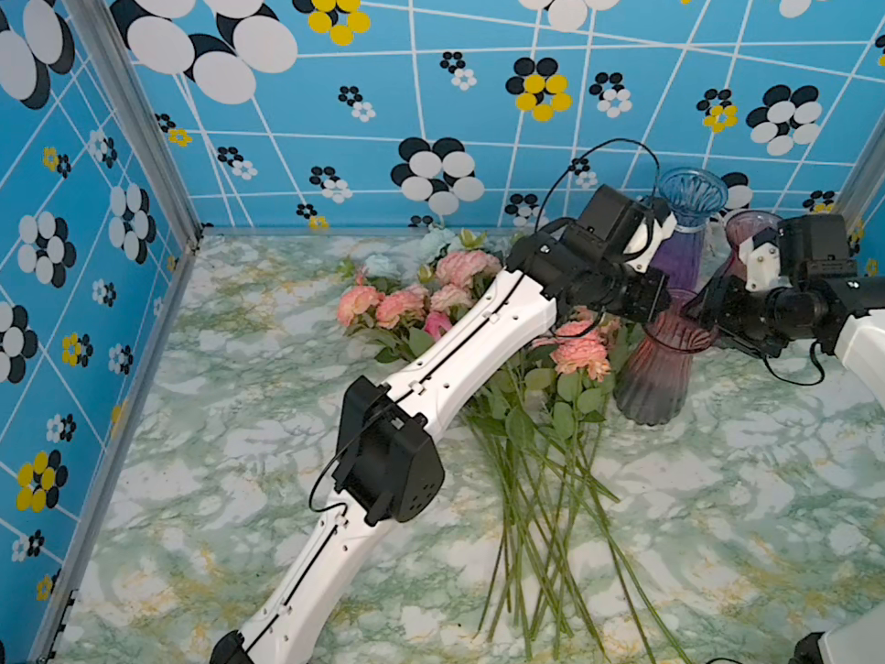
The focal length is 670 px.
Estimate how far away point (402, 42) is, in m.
0.989
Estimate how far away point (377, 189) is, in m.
1.202
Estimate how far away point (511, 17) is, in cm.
96.1
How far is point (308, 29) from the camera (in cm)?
97.7
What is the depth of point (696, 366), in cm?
105.4
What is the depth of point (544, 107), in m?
1.071
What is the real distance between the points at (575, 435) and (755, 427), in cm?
28.0
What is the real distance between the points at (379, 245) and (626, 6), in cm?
56.3
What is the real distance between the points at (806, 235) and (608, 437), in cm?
42.0
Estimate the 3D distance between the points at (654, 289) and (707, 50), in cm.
44.5
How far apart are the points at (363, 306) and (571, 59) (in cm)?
48.4
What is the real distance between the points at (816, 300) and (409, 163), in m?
0.723
